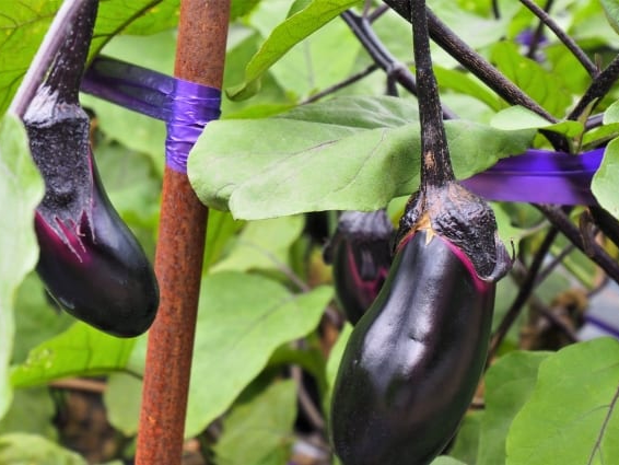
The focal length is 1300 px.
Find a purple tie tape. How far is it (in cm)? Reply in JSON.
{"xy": [539, 177], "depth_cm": 64.6}
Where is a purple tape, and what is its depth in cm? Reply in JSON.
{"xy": [156, 102], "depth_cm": 66.3}
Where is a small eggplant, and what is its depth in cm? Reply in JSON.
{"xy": [360, 259], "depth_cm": 73.3}
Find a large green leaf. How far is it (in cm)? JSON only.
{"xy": [329, 157], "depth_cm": 61.0}
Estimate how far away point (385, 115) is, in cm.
67.1
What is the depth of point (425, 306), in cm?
53.4
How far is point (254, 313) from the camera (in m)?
0.988
